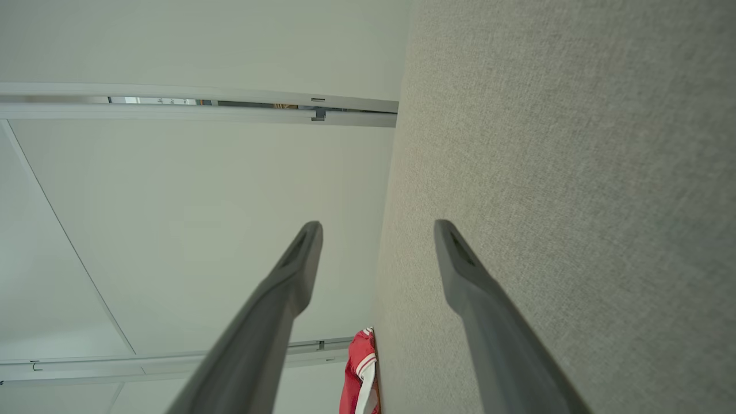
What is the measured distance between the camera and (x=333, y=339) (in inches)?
49.66

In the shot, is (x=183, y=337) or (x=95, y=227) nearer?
(x=95, y=227)

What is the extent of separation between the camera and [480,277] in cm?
8.0

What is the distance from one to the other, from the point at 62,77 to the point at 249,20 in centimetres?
46.7

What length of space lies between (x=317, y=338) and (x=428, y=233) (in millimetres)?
1131

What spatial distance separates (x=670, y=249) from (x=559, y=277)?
0.05 metres

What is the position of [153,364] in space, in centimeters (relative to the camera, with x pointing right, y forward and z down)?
(-83.6, 107.2, 61.8)

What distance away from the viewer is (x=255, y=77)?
27.43 inches

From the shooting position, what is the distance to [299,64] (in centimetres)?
69.7

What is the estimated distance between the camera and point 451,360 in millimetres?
254

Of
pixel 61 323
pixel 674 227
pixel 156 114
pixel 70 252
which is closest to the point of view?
pixel 674 227

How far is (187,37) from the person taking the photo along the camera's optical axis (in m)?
0.63

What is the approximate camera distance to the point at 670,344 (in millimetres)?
104

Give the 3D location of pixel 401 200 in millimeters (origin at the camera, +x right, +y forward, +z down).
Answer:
(46, 388, -8)

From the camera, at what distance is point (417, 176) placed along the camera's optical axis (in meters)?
0.33

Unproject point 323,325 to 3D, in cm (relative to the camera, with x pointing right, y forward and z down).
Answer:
(-18.6, 120.4, 51.0)

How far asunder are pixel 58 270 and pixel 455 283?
1.23 meters

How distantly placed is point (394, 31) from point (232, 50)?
391mm

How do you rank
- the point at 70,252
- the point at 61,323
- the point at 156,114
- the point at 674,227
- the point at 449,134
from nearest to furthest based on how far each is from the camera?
the point at 674,227 → the point at 449,134 → the point at 156,114 → the point at 70,252 → the point at 61,323

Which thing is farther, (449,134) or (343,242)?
(343,242)

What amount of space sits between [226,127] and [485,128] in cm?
71.7

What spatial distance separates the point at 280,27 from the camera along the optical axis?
650 mm

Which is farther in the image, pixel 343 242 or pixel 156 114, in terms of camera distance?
pixel 343 242
